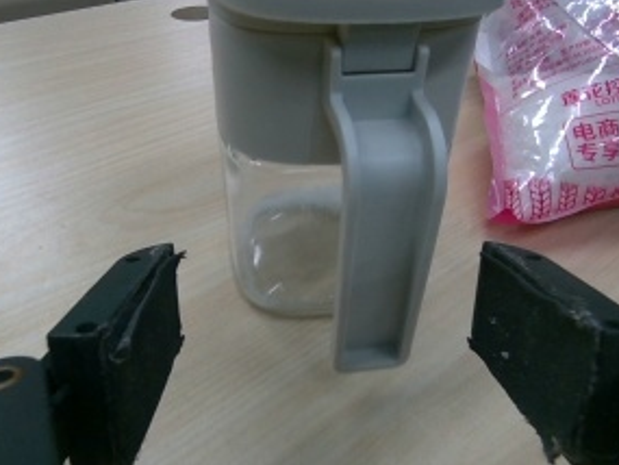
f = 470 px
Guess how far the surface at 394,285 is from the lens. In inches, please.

4.6 in

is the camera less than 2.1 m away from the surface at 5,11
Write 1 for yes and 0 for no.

1

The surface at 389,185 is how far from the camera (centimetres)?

10.2 cm

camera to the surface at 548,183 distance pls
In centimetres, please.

20.8 cm

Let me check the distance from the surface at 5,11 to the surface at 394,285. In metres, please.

1.511 m

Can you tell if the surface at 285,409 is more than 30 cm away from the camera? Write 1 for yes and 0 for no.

0

